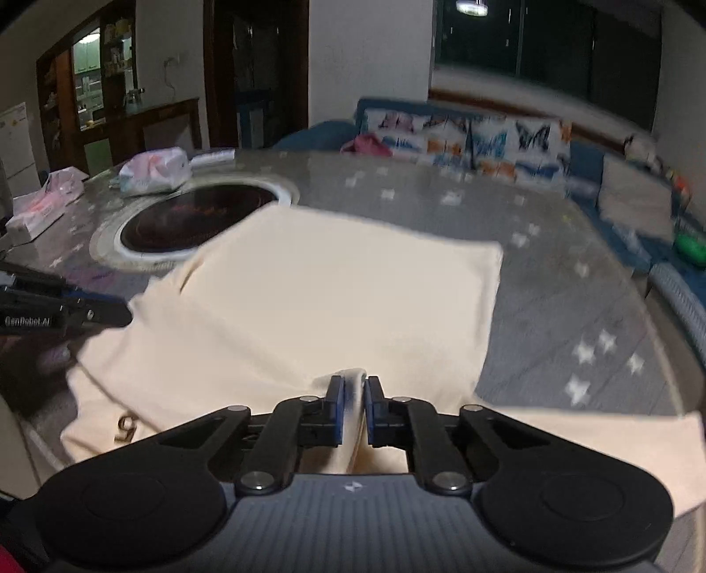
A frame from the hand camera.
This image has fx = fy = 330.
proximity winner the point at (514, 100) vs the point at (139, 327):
The point at (139, 327).
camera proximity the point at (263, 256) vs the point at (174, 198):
The point at (263, 256).
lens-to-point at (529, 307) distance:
28.6 centimetres.
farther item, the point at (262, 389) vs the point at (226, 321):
The point at (226, 321).
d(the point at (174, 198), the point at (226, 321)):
37.7 centimetres.
